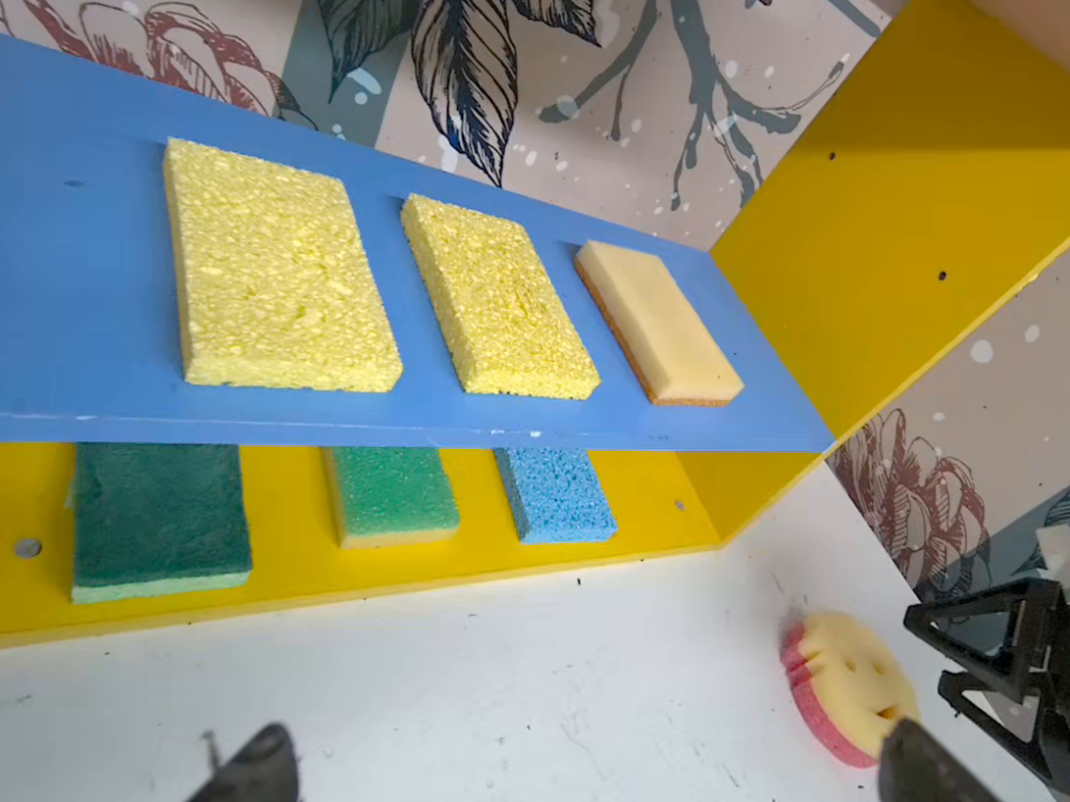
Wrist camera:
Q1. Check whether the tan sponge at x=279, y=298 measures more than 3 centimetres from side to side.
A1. Yes.

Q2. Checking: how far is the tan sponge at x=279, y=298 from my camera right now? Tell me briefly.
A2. 25.9 centimetres.

